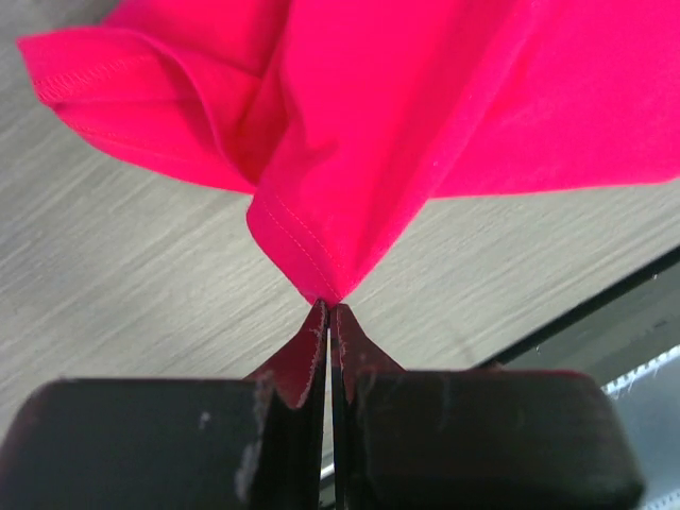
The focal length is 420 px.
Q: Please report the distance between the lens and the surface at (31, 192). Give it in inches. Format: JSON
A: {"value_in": 7.6}
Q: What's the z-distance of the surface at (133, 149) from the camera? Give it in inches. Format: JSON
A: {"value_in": 7.2}
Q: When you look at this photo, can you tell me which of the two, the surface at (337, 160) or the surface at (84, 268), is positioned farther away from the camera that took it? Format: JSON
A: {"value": "surface at (84, 268)"}
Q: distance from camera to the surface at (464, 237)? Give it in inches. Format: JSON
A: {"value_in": 10.4}
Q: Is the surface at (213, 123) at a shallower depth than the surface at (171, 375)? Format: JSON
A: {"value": true}
